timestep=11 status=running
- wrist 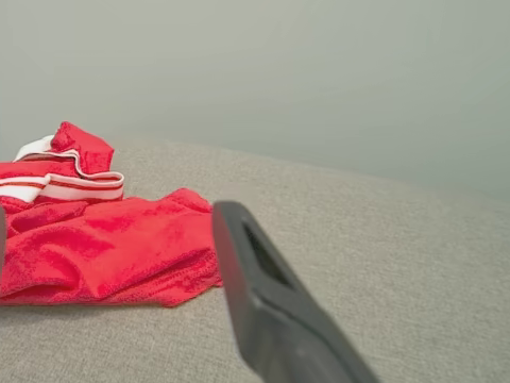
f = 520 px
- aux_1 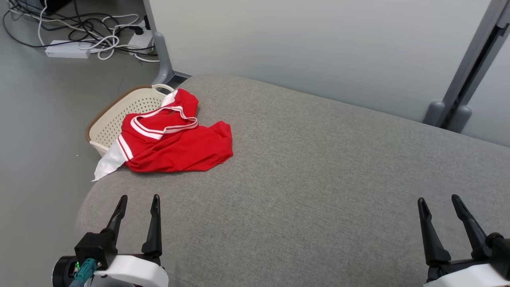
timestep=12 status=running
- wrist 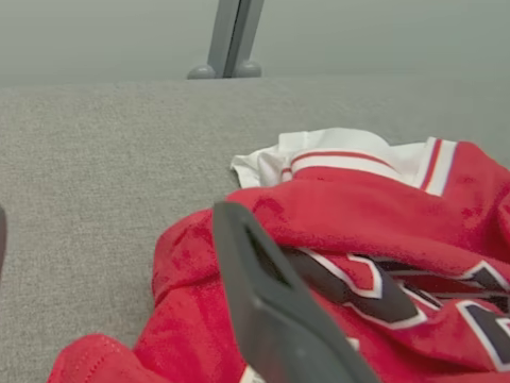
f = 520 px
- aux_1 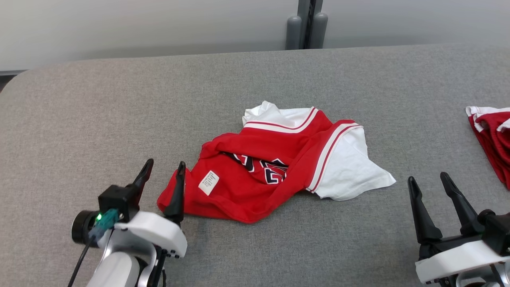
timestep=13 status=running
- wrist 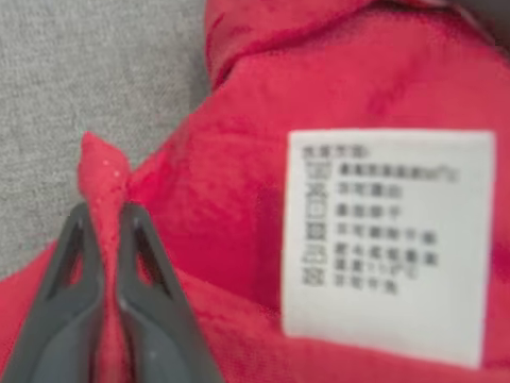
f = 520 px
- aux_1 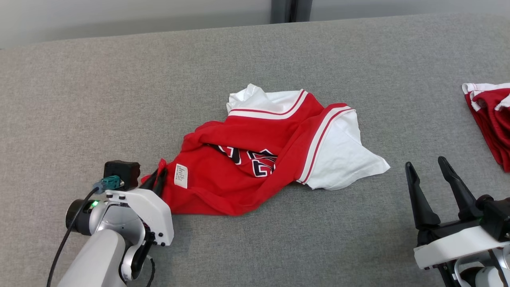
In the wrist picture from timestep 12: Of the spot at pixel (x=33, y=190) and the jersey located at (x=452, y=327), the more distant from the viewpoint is the spot at pixel (x=33, y=190).
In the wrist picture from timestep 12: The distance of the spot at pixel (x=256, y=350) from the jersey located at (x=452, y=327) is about 0.146 m.
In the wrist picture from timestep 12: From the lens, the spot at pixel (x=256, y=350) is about 0.083 m away.
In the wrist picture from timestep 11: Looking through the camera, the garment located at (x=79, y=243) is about 0.315 m away.
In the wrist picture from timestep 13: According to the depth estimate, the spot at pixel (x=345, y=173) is 0.082 m from the camera.
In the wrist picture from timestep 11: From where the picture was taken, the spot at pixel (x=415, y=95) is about 0.816 m away.
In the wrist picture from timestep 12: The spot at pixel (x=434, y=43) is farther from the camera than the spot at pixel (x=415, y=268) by 0.649 m.
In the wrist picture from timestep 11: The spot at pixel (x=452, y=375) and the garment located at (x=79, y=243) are 0.222 m apart.
